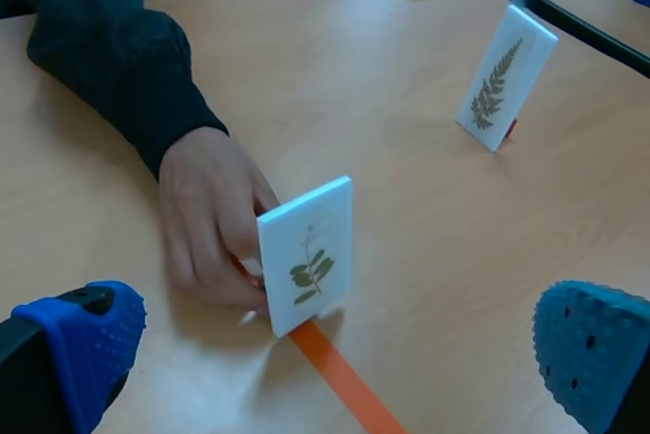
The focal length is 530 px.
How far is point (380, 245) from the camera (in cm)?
38.7
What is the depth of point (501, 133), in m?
0.456
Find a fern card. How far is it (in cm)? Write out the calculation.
Location: (504, 77)
Endpoints: (475, 137), (534, 19)
Size in pixels = sqrt((534 - 475)^2 + (137 - 19)^2) = 132 px
Physical size: about 10.7 cm
Depth = focal length * physical size / size in pixels = 530 * 10.7 / 132 = 43.0 cm
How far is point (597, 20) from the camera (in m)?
0.697
